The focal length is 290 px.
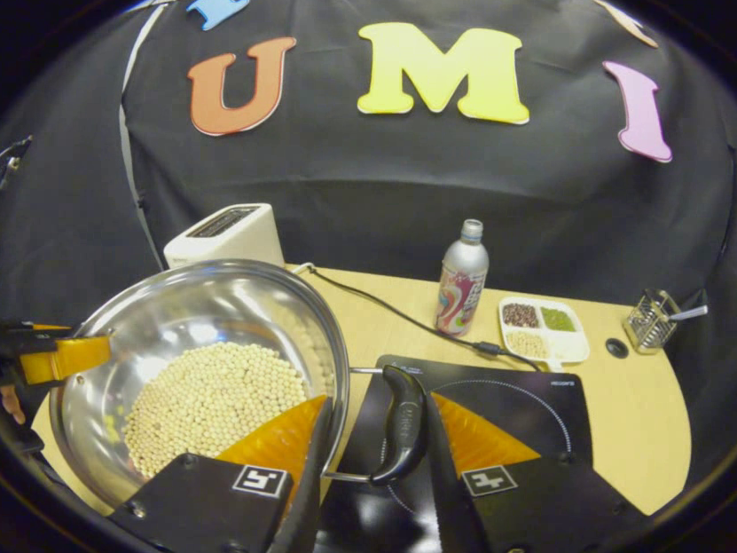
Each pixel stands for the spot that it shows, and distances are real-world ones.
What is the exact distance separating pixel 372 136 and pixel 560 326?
561 millimetres

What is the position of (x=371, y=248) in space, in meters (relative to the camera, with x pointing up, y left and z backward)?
(0.078, -0.006, -0.689)

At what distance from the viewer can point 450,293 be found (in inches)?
15.65

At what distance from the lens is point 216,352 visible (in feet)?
0.760

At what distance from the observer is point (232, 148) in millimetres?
547

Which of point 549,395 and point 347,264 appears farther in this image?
point 347,264

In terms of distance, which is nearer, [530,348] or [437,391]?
[437,391]

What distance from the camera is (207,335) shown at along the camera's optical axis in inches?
9.71

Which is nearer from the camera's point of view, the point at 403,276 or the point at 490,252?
the point at 490,252

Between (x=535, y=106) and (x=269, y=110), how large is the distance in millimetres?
571

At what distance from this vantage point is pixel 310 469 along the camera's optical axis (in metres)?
0.074

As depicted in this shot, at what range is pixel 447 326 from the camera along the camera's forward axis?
16.84 inches

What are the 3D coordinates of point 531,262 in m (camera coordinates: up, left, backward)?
(0.042, -0.386, -0.593)

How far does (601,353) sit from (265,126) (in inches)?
33.22

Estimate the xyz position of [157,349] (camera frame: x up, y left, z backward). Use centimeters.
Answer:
(-8.2, 22.0, -22.4)

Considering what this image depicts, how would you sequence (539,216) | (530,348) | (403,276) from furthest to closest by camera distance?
(403,276) → (539,216) → (530,348)

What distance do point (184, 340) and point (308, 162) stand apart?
499 mm

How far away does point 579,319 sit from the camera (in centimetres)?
42.8

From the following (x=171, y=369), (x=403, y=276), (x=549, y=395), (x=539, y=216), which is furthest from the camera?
(x=403, y=276)

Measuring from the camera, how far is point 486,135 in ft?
1.566

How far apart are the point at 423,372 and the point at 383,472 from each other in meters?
0.237

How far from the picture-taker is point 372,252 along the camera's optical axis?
0.694 meters

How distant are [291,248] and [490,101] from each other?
2.006ft
